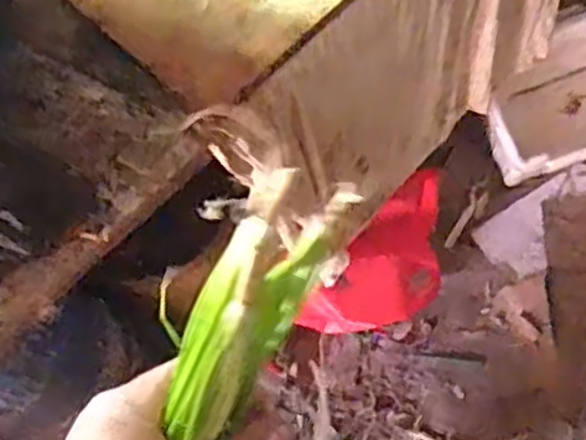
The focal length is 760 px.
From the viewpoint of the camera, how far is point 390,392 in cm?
141.6

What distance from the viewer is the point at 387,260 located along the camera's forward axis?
4.656 ft

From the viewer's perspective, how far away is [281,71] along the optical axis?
0.812 meters

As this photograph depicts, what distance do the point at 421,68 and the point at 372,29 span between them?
7.37 inches

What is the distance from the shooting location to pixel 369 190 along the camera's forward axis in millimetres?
1229

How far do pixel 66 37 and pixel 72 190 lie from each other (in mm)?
169

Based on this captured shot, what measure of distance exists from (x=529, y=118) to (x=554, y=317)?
407mm

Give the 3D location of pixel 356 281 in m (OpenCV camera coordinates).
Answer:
(0.121, 0.118, 1.420)

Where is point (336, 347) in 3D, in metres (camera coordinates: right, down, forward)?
(0.084, 0.246, 1.431)

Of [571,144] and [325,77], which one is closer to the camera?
[325,77]

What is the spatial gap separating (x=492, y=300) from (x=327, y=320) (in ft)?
1.105

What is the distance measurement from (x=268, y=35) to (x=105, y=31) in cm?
16.6

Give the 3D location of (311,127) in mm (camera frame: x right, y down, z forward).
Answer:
(26, -109, 941)

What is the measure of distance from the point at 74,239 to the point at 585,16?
1.146 m

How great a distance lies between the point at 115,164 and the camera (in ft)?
2.567

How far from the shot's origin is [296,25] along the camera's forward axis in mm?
809

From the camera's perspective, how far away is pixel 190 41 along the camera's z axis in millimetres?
813

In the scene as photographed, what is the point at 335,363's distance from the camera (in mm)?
1443

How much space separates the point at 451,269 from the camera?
4.925 feet
